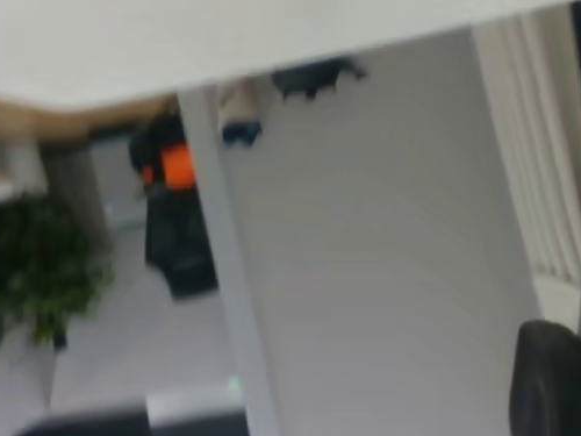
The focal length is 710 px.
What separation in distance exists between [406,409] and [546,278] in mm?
581

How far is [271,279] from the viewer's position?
1719mm

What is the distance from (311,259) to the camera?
5.523ft

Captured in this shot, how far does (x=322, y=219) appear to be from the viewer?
165.3 cm

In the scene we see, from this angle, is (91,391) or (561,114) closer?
(561,114)

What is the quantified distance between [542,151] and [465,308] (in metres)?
0.554

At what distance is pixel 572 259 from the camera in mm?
1157

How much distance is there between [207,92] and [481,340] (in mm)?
852

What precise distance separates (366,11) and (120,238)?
5.711 meters

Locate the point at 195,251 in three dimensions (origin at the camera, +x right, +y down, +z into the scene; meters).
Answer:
(-0.541, 0.193, 4.118)

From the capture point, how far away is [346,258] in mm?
1662

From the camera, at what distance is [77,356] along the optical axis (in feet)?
20.669

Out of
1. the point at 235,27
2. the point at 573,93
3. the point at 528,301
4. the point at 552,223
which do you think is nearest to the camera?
the point at 235,27

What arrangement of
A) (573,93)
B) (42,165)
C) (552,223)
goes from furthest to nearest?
1. (42,165)
2. (552,223)
3. (573,93)

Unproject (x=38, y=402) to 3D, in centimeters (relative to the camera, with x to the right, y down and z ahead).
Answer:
(-221.3, 163.4, 649.1)

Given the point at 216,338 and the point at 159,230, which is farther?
the point at 216,338

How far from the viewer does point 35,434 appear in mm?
6536

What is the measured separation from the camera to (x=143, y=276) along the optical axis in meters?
6.017

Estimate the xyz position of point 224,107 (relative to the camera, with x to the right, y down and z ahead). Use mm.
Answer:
(-144, -243, 1571)

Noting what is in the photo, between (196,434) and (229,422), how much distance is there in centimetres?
32.0

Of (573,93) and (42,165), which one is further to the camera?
(42,165)

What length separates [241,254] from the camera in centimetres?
172.1

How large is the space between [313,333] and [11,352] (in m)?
5.122
